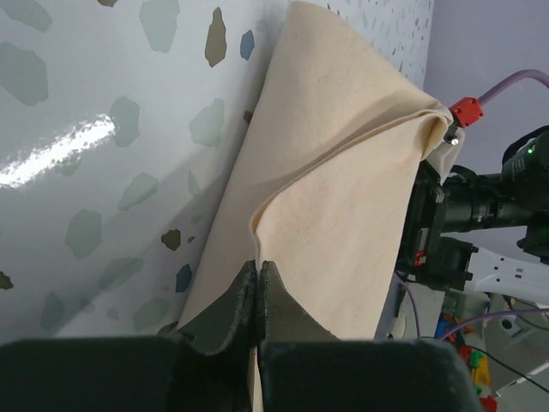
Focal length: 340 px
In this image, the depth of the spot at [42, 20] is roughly 9.9 cm.
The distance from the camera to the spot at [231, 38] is 16.9 cm.
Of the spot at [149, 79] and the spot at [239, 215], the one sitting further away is the spot at [239, 215].
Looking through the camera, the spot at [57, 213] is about 11.5 cm away.
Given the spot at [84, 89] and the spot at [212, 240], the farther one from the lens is the spot at [212, 240].
